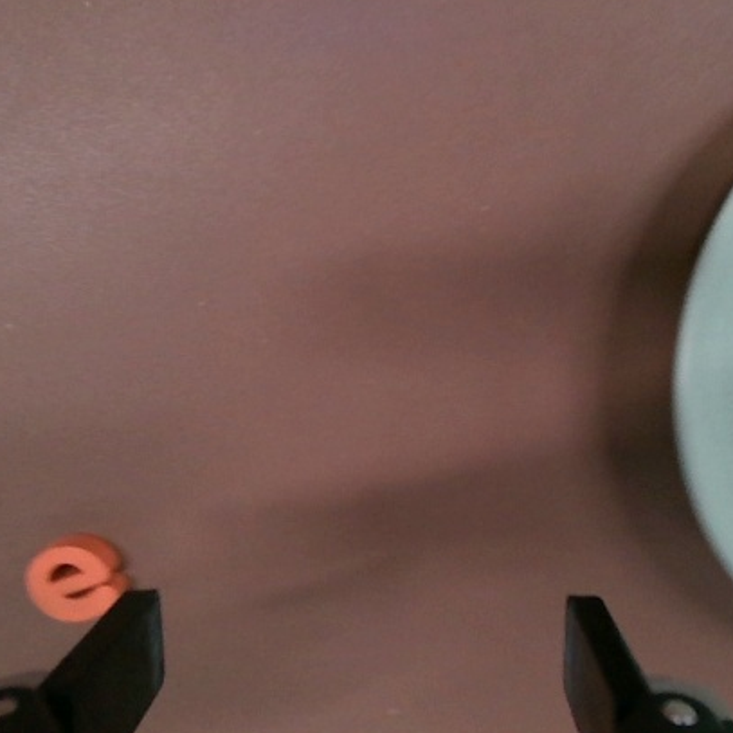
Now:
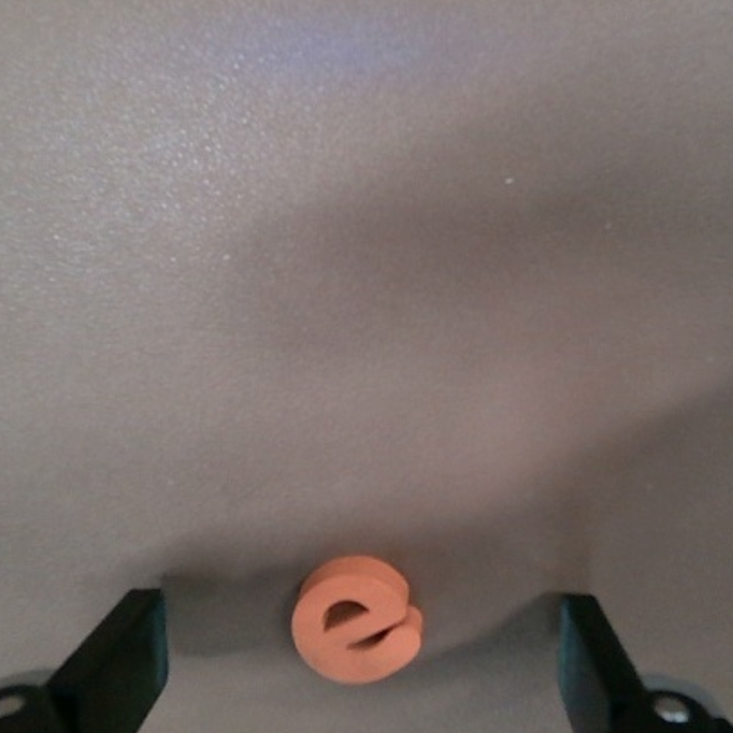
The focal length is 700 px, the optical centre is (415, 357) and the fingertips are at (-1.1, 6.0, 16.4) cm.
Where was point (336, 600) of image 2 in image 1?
[58, 562]
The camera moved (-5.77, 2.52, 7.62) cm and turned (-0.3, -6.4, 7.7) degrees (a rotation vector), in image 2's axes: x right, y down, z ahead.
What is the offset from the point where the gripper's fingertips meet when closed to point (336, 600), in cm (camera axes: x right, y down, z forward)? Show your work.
Same point in image 1: (58, 562)
Lens distortion: small
With the camera's turn undone = (58, 562) rotated by (0.3, 6.4, -7.7) degrees = (180, 587)
Parallax in x = 180 - 336 = -156 px
Pixels from centre = 180 - 415 = -235 px
Depth = (focal length · move right - pixels from centre · move ahead) / parallax = (700 · (-5.77) - (-235) · 7.62) / (-156) = (-4039 - (-1790.7)) / (-156) = -2248.3 / (-156) = 14.4 cm
Right of the camera = (x - centre x) · depth / focal length = (336 - 415) · 14.4 / 700 = -1.6 cm
Down from the camera = (y - centre y) · depth / focal length = (600 - 357) · 14.4 / 700 = 5.0 cm
Offset = (right, down, depth) - fingertips = (-1.6, 5.0, 14.4) - (-1.1, 6.0, 16.4) = (-0.5, -1.0, -2.0) cm
Between the fingers? maybe
